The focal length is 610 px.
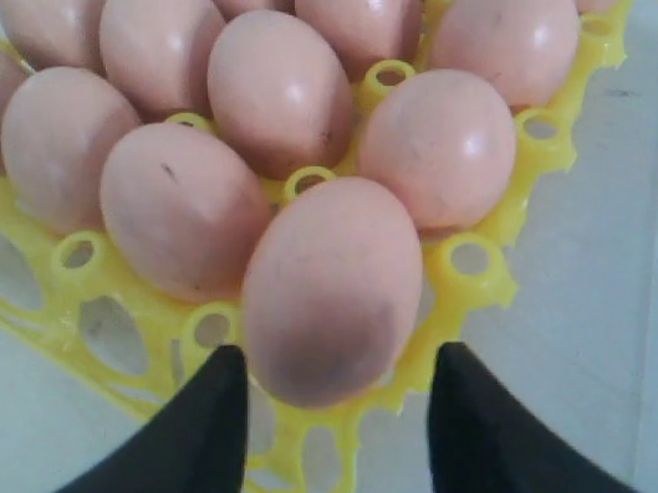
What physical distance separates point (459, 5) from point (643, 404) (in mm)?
128

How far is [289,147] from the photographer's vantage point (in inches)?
6.64

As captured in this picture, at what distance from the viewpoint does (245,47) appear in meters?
0.16

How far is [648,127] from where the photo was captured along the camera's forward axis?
0.23 meters

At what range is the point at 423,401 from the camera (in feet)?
0.61

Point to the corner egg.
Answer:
(331, 289)

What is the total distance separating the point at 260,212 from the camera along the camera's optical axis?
16.2 cm

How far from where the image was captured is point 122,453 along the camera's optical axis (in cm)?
8.1

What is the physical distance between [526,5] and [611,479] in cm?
13.5

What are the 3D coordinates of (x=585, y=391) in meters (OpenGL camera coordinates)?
(0.076, -0.043, -0.182)

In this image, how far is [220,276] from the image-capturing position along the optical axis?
159 millimetres

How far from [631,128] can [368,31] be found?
0.12m

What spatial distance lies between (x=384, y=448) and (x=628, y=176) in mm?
132

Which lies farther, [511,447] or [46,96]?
[46,96]

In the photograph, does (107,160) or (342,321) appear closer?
(342,321)

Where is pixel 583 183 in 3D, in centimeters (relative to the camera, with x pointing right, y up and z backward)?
(9.3, 2.3, -22.2)

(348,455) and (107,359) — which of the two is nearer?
(348,455)

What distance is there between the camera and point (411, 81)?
0.521ft
